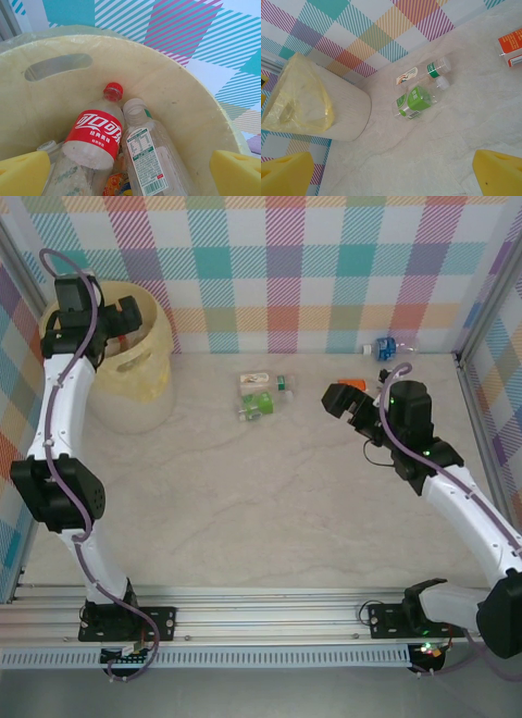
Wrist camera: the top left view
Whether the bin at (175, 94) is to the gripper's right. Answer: yes
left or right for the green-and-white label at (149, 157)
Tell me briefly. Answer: Right, I think.
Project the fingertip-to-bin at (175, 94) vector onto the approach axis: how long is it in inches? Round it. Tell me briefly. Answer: 5 inches or so.
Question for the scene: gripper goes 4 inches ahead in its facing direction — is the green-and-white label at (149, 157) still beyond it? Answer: no
